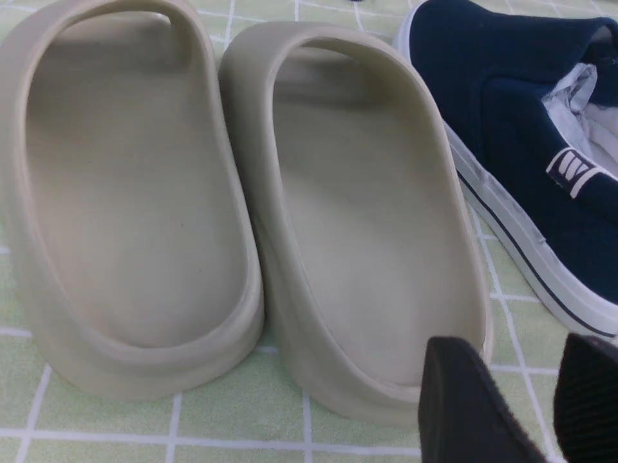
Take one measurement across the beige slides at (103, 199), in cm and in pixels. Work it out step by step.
Real size ≈ 9.0 cm
Opposite edges: (4, 221), (237, 171)
Size in the image = √((237 − 4)² + (221 − 171)²) = 238 px
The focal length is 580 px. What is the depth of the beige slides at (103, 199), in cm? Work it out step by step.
Depth = focal length × real size ÷ size in the image = 580 × 9.0 ÷ 238 = 21.9 cm
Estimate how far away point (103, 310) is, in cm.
20.9
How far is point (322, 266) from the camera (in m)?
0.24
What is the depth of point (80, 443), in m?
0.19
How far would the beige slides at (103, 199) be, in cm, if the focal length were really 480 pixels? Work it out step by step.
Depth = focal length × real size ÷ size in the image = 480 × 9.0 ÷ 238 = 18.2 cm
